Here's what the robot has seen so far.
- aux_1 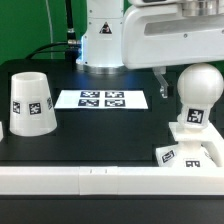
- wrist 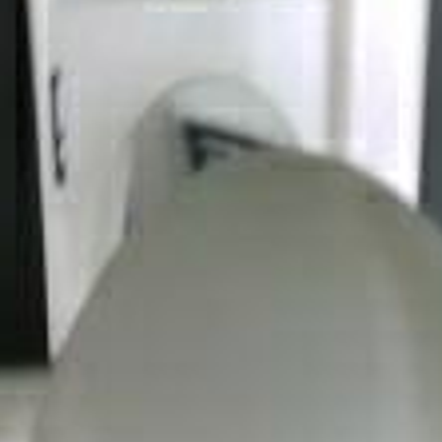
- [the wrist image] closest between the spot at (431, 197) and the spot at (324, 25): The spot at (324, 25).
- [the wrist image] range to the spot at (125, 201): 0.120 metres.
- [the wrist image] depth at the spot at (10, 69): 0.187 metres.
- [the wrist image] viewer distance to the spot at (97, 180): 0.132 metres.
